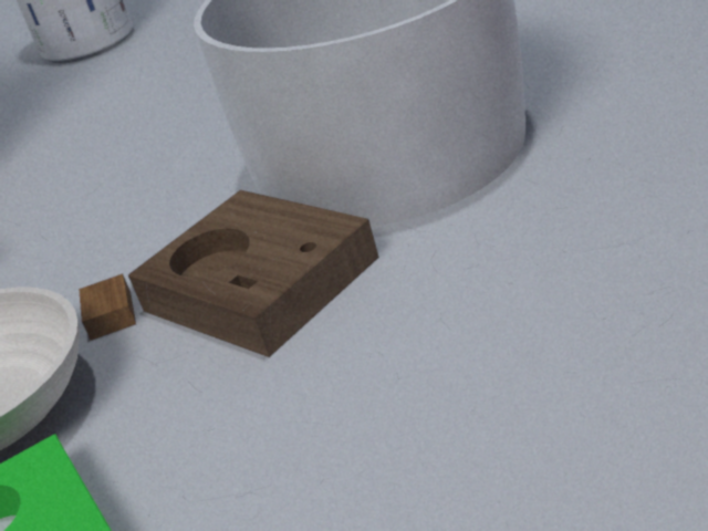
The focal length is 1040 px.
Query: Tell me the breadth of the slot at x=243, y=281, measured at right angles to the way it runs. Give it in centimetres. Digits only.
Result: 0.5
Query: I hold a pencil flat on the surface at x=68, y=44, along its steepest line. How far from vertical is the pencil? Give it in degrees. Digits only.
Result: 0
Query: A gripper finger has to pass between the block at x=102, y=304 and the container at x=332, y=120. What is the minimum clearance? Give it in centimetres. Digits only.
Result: 7.1
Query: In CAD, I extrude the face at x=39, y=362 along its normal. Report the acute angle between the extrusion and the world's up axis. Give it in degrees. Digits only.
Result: 25
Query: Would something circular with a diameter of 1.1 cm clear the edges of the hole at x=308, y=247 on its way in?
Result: Nope.
